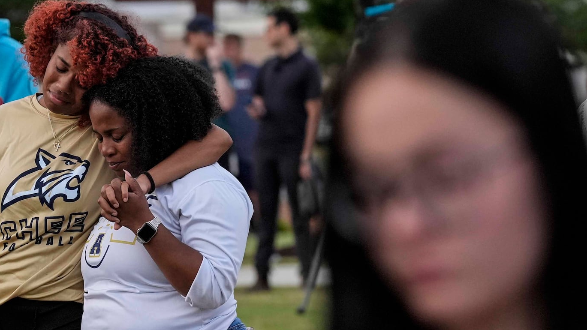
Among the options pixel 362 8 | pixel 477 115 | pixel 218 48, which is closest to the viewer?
pixel 477 115

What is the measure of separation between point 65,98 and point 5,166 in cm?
30

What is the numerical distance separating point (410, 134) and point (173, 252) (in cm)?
149

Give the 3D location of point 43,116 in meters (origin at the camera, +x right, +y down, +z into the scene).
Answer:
(-0.84, -0.16, 2.39)

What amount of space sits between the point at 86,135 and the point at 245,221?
638 millimetres

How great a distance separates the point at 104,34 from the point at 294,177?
3.87 m

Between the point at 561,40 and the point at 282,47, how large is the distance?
576cm

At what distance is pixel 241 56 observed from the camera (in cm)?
1016

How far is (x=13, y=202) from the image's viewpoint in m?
2.31

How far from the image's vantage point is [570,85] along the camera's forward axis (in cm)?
65

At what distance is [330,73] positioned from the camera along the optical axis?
792mm

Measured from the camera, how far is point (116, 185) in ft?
6.66

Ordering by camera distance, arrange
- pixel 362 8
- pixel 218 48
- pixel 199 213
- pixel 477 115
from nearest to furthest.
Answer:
pixel 477 115 → pixel 199 213 → pixel 362 8 → pixel 218 48

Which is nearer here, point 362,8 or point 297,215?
point 362,8

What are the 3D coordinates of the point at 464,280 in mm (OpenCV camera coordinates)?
(148, 101, 619)

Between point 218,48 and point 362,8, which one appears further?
point 218,48

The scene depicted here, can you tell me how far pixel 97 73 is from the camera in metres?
2.24

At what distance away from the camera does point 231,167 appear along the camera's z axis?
7.29 metres

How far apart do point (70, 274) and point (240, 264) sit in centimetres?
59

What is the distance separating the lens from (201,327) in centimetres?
218

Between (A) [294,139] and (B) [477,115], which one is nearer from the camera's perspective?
(B) [477,115]

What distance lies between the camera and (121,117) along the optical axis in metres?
2.23

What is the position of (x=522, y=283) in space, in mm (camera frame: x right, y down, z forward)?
(205, 106, 637)
